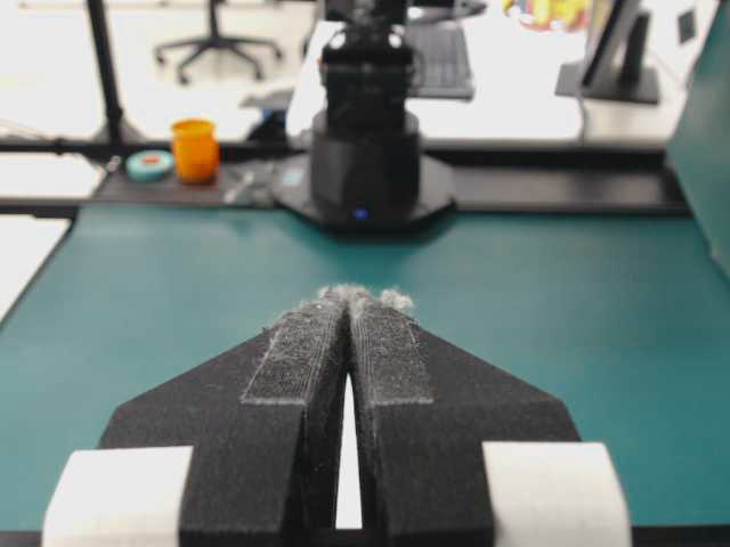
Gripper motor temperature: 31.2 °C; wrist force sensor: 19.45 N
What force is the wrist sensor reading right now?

The wrist force sensor reads 19.45 N.

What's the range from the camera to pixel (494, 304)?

696 millimeters

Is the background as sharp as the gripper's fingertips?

No, the background is noticeably blurrier than the fingertips.

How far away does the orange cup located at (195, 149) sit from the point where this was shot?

880 millimeters

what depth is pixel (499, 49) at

1509 millimeters

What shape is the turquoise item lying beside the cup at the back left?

Round

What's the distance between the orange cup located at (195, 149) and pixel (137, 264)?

203 millimeters

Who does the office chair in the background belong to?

Can't tell from the photo.

